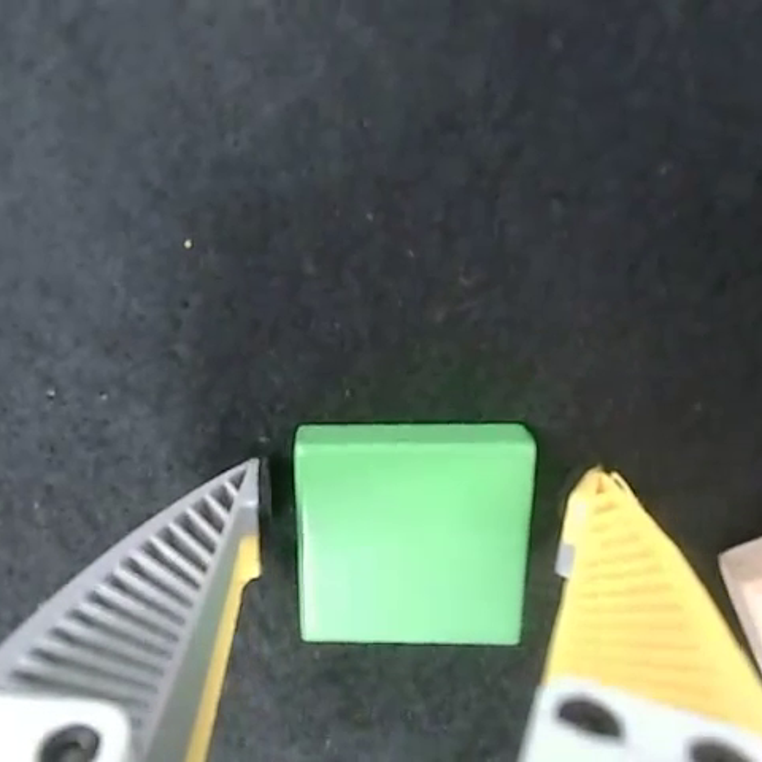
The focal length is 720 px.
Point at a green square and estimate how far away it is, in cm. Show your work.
Position in the image: (413, 532)
Endpoints: (297, 534), (529, 534)
Apparent size = 529 - 297 = 232 px
Actual size ≈ 3.6 cm
Distance from the camera = focal length × actual size / apparent size = 720 × 3.6 / 232 = 11.2 cm
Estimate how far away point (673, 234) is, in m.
0.103
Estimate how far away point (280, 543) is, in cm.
12.3
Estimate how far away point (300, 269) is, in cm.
10.7
